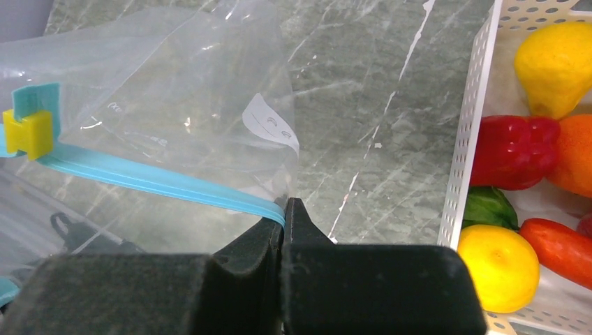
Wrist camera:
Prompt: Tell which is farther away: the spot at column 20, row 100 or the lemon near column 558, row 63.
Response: the lemon near column 558, row 63

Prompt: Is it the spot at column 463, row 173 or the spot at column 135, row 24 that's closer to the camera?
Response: the spot at column 463, row 173

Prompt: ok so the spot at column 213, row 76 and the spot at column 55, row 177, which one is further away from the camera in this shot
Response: the spot at column 55, row 177

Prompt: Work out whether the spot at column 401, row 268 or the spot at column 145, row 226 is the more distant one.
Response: the spot at column 145, row 226

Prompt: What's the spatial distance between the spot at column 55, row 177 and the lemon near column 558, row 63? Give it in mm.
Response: 627mm

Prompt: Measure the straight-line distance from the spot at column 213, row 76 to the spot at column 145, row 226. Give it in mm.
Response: 225mm

